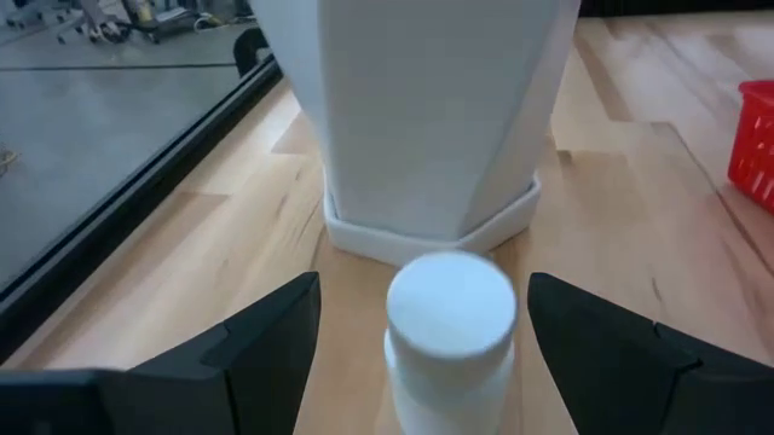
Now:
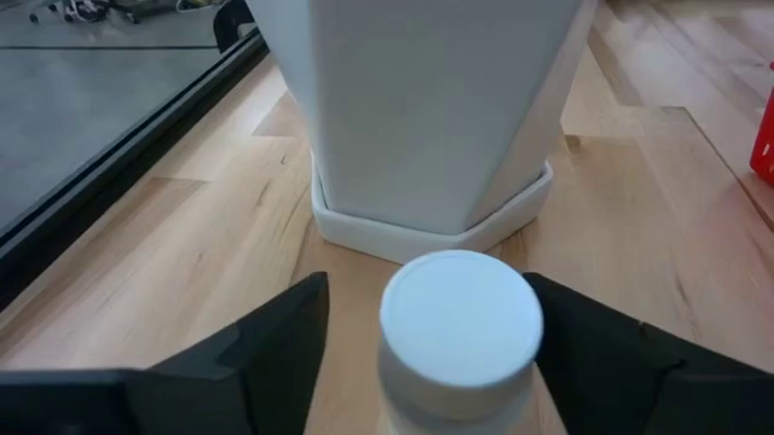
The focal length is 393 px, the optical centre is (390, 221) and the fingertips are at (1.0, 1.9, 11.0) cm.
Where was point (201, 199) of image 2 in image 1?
[225, 212]
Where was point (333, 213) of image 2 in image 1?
[342, 223]
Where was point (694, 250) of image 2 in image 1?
[672, 257]
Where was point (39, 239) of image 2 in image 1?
[84, 250]
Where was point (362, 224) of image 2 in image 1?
[369, 232]
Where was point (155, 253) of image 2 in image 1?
[185, 260]
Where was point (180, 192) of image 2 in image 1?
[206, 206]
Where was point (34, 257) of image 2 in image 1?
[79, 266]
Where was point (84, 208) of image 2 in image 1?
[122, 220]
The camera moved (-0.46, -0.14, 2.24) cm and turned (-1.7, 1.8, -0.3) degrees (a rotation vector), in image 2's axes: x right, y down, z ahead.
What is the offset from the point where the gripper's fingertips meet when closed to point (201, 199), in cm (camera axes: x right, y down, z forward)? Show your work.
Match in image 1: (225, 212)
Lens distortion: small
Without the rotation = (225, 212) rotated by (1.7, -1.8, 0.3) degrees = (210, 199)
Disparity in x = 210 - 201 = 9 px, too small to triangulate
Depth by eye ~ 24.0 cm
Right of the camera = (x - centre x) * depth / focal length = (201 - 390) * 24.0 / 393 = -11.5 cm
Down from the camera = (y - centre y) * depth / focal length = (199 - 221) * 24.0 / 393 = -1.3 cm
From the fingertips = (right, down, depth) - fingertips = (-11.5, -1.3, 24.0) - (1.0, 1.9, 11.0) = (-12.5, -3.2, 13.0) cm
Is that point where the fingertips would close? no
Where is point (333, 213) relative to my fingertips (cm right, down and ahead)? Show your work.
Match in image 1: (342, 223)
Lens distortion: small
Without the rotation = (342, 223) rotated by (1.7, -1.8, 0.3) degrees = (329, 211)
Disparity in x = 329 - 333 = -4 px, too small to triangulate
Depth by eye ~ 17.7 cm
Right of the camera = (x - centre x) * depth / focal length = (333 - 390) * 17.7 / 393 = -2.6 cm
Down from the camera = (y - centre y) * depth / focal length = (213 - 221) * 17.7 / 393 = -0.4 cm
From the fingertips = (right, down, depth) - fingertips = (-2.6, -0.4, 17.7) - (1.0, 1.9, 11.0) = (-3.6, -2.3, 6.7) cm
Is that point where the fingertips would close? no
